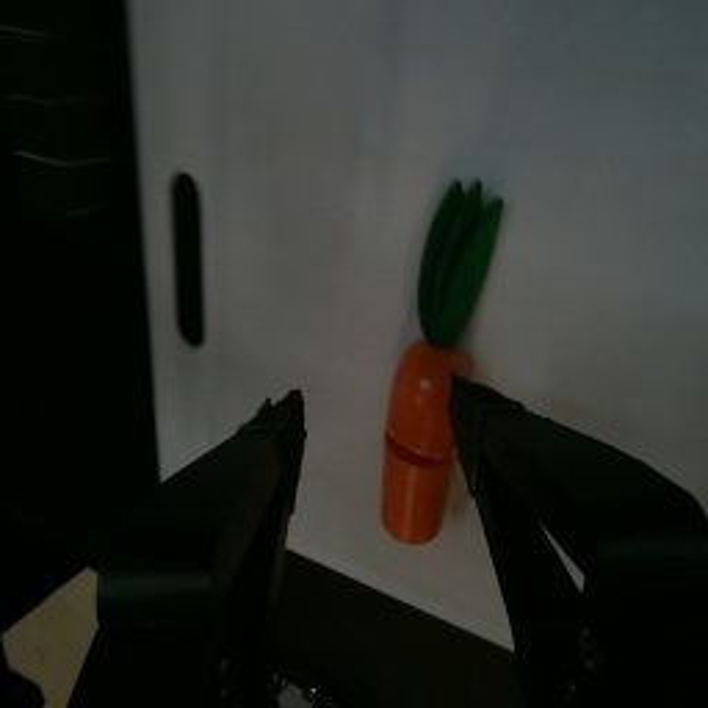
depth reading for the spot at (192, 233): 9.0 inches
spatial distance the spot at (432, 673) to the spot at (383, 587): 2.4 inches
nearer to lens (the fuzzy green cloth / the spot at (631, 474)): fuzzy green cloth not found
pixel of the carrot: (424, 416)
